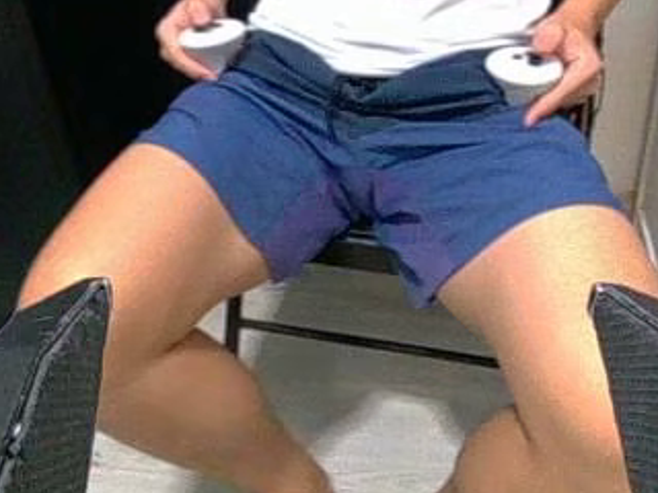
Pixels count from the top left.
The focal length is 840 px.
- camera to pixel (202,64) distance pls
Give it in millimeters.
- 805 mm
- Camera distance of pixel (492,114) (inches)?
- 29.8 in
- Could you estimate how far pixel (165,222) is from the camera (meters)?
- 0.688 m
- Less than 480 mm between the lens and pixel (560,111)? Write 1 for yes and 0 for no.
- 0
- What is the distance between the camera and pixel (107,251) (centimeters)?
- 65.6 cm
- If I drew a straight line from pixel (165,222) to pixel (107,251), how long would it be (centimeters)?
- 5.6 cm
